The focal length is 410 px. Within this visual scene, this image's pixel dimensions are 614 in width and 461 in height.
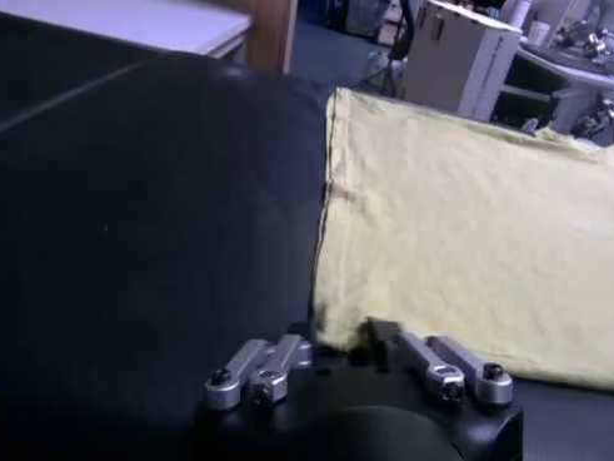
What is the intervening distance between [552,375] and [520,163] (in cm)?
35.7

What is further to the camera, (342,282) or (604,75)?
(604,75)

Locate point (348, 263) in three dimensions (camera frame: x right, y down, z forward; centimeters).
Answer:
(2.8, 2.2, 27.7)

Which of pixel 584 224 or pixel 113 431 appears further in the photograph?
pixel 584 224

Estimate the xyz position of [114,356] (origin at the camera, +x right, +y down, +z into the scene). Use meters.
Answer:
(-0.090, 0.059, 0.196)

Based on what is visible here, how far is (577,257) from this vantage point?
0.341 m

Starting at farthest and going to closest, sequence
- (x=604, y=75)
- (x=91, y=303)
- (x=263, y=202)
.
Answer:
1. (x=604, y=75)
2. (x=263, y=202)
3. (x=91, y=303)

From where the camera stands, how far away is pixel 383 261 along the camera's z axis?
0.286 m

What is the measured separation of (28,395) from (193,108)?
357mm

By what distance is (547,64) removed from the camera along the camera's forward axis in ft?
4.432

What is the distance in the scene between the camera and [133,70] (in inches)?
20.88

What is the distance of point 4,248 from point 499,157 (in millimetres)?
508

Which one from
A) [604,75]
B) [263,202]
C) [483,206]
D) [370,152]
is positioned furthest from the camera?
[604,75]

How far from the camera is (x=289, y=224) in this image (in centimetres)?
31.0

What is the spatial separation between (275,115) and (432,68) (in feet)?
3.925

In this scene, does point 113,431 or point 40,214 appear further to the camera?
point 40,214

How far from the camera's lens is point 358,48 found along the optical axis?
5.366 meters

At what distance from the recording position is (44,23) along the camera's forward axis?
0.632m

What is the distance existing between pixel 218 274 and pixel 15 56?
1.442ft

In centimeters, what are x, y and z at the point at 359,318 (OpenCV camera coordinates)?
(3.2, 5.3, 24.4)

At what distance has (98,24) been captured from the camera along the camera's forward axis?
2.345 ft

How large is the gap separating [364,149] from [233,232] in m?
0.216

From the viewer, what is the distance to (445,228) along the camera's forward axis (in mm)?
341
